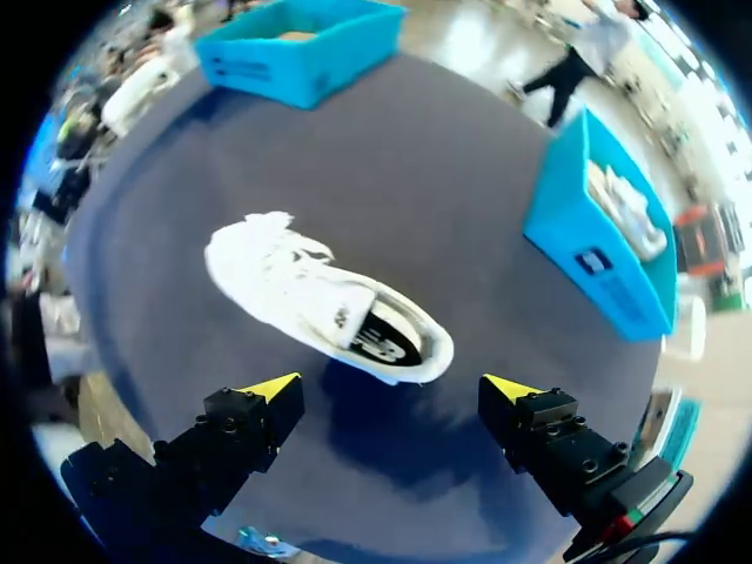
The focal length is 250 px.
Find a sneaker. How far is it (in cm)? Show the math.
Location: (319, 295)
Opposite edges: (301, 341), (351, 271)
Apparent size = √((351 - 301)² + (341 - 271)²) = 86 px
Real size ≈ 7.5 cm
Depth = focal length · real size / apparent size = 250 · 7.5 / 86 = 21.8 cm
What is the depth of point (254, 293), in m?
0.210
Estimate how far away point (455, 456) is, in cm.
27.8
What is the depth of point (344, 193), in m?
0.313
